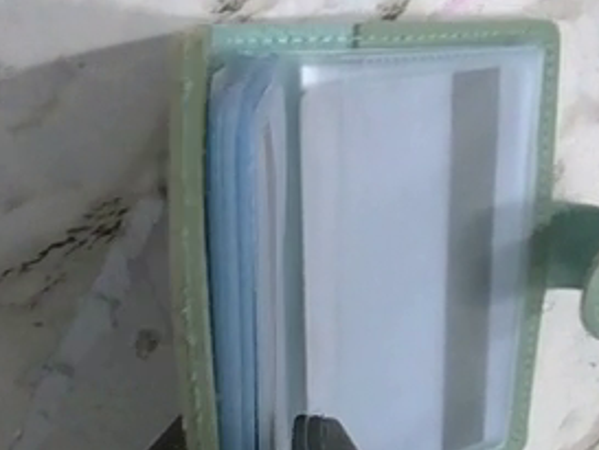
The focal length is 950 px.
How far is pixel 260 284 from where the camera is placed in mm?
120

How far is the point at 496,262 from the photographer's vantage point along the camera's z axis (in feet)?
0.694

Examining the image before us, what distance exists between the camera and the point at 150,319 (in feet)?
0.560

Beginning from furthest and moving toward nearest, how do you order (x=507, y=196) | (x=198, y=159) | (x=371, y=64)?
(x=507, y=196), (x=371, y=64), (x=198, y=159)

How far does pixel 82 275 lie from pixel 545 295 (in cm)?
12.3

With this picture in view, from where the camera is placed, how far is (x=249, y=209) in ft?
0.378

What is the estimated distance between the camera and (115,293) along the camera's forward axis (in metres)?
0.166

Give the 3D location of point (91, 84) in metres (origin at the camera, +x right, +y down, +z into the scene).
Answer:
(-0.034, -0.022, 0.156)

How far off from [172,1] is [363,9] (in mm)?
41

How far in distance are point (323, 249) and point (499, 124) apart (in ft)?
0.165

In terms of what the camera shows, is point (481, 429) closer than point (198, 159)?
No

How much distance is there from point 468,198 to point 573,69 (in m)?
0.045

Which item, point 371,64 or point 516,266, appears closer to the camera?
point 371,64

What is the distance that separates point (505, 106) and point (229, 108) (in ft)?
0.346

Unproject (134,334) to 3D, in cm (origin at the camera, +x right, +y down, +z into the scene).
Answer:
(-2.9, 2.0, 17.0)

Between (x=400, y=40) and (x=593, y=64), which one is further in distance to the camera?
(x=593, y=64)

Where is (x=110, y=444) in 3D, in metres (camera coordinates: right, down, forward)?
(-0.034, 0.040, 0.171)

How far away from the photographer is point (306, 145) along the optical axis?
0.177 meters

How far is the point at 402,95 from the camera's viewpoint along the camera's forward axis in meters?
0.190

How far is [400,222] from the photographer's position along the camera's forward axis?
0.195m

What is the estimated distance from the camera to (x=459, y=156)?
200 millimetres

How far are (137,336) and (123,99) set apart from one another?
1.65 inches

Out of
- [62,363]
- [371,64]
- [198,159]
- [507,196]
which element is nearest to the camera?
[198,159]
